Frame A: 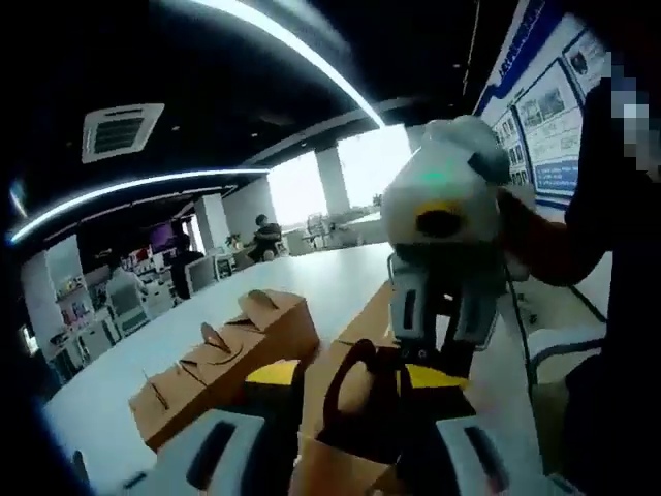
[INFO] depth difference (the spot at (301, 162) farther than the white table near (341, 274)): 386 centimeters.
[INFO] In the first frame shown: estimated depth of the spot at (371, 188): 433 centimeters.
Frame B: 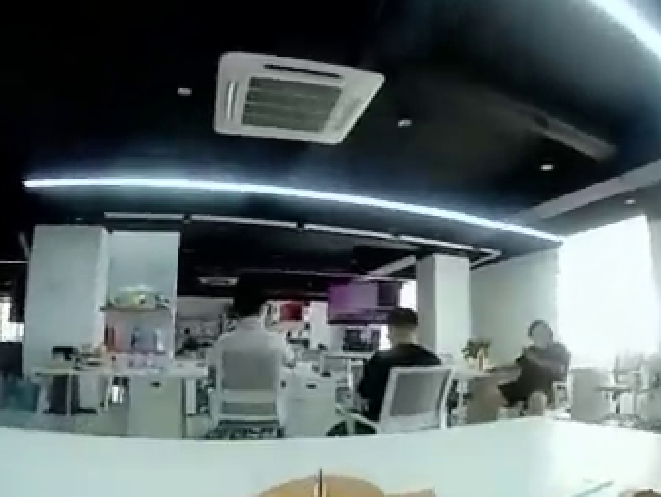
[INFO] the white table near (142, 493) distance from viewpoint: 50 centimeters.
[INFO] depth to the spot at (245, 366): 257 centimeters.
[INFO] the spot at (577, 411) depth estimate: 353 centimeters.
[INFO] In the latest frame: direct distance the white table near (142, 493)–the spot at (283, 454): 38 centimeters.
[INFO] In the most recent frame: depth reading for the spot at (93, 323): 389 centimeters.
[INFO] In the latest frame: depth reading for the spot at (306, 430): 278 centimeters.
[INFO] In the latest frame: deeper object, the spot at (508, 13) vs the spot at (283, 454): The spot at (508, 13).
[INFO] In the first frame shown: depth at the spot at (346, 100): 291 centimeters.
